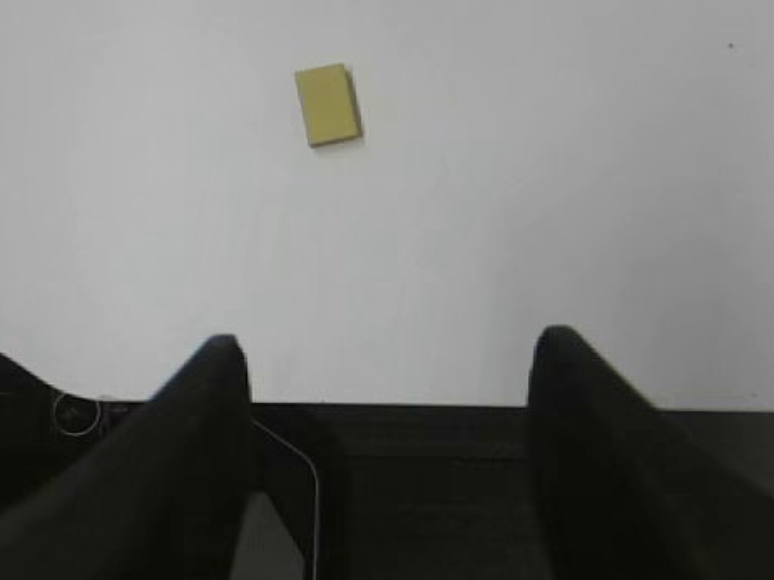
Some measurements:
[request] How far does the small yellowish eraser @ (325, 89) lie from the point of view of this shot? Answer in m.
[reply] about 0.337 m
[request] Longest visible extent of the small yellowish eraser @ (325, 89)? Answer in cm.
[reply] about 3.1 cm
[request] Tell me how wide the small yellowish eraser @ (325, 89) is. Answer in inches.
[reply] about 0.8 in
